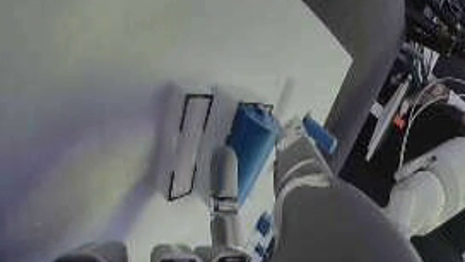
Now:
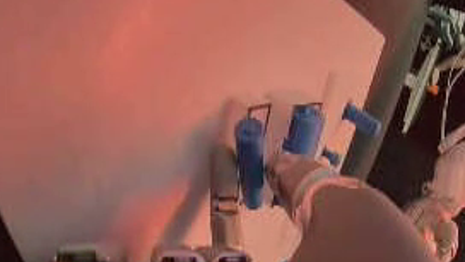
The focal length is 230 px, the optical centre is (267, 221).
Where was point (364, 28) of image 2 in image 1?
[331, 43]
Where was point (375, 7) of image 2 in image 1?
[344, 26]
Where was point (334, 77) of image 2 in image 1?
[293, 86]
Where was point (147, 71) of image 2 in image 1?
[89, 40]
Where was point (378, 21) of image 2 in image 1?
[347, 40]
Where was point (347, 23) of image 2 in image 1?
[313, 34]
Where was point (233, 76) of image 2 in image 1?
[180, 61]
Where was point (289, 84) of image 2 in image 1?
[242, 83]
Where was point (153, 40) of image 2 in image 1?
[98, 9]
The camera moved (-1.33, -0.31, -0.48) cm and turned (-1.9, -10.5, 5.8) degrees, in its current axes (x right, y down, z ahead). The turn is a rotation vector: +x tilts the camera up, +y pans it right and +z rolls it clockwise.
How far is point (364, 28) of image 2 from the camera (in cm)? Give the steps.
In image 1: (331, 43)
Lens distortion: too large to triangulate
Estimated depth ≈ 19.4 cm
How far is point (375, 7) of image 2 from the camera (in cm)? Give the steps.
In image 1: (344, 26)
Lens distortion: too large to triangulate
Estimated depth ≈ 19.2 cm
